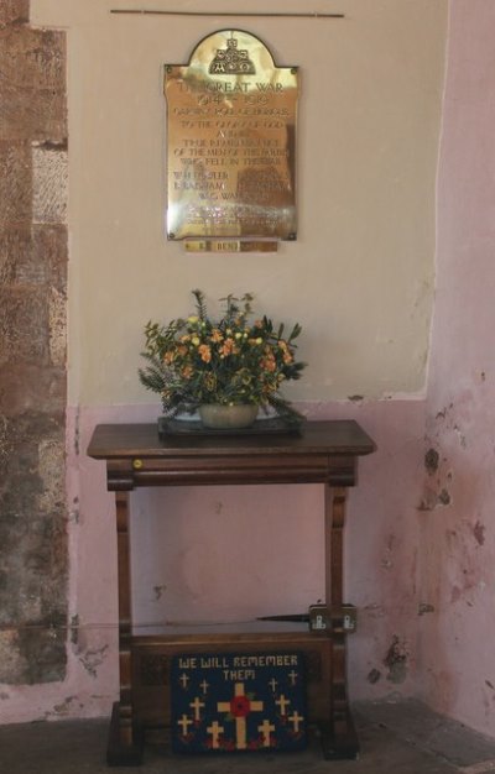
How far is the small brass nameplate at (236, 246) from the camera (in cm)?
320.9
